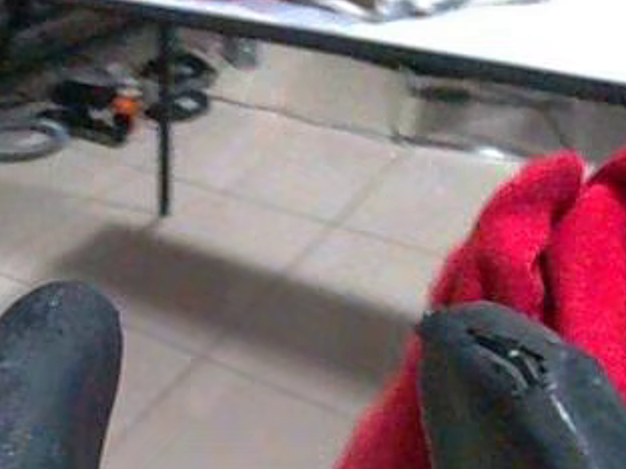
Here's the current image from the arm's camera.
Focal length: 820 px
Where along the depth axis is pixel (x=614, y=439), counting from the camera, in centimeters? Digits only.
6.9

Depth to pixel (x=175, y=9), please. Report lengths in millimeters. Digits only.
856

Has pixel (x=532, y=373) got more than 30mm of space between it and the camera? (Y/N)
Y.

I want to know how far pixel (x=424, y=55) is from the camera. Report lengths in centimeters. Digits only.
77.7

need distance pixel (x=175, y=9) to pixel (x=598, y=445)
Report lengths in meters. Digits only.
0.845

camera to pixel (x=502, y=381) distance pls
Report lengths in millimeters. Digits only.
78

